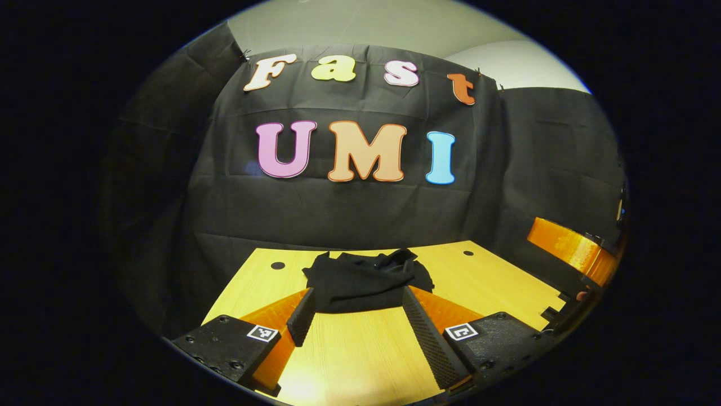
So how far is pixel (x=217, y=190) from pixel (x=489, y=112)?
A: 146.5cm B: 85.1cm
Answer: A: 146.5cm
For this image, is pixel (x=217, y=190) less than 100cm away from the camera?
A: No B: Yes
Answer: B: Yes
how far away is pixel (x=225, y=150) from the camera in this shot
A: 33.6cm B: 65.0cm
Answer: B: 65.0cm
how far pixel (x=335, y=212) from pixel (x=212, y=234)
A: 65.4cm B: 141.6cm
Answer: A: 65.4cm
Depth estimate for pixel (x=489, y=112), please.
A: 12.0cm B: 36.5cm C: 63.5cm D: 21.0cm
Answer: C: 63.5cm
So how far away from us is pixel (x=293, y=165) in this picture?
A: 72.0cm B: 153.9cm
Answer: A: 72.0cm
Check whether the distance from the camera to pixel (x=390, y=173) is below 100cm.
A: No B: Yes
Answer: B: Yes
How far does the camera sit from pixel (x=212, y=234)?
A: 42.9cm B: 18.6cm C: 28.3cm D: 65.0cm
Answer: D: 65.0cm
